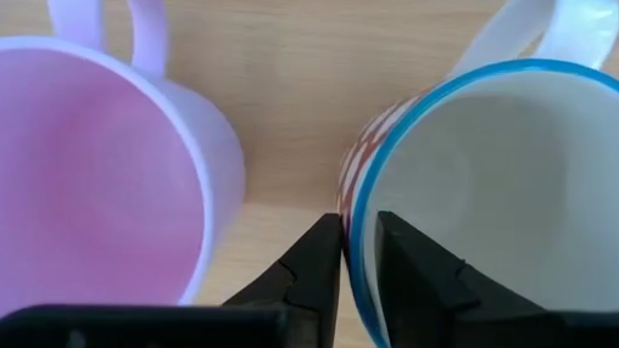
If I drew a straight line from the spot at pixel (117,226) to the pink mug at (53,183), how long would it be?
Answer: A straight line from the spot at pixel (117,226) to the pink mug at (53,183) would be 3.4 cm long.
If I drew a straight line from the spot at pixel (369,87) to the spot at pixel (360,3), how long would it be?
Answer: A straight line from the spot at pixel (369,87) to the spot at pixel (360,3) would be 4.0 cm long.
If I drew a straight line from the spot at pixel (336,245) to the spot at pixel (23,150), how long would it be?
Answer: A straight line from the spot at pixel (336,245) to the spot at pixel (23,150) would be 11.3 cm long.
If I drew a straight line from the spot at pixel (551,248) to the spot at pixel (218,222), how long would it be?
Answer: A straight line from the spot at pixel (551,248) to the spot at pixel (218,222) would be 11.1 cm long.
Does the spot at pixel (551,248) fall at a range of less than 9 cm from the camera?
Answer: no
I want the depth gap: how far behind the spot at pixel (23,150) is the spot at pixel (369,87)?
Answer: The depth of the spot at pixel (369,87) exceeds that of the spot at pixel (23,150) by 5.7 cm.
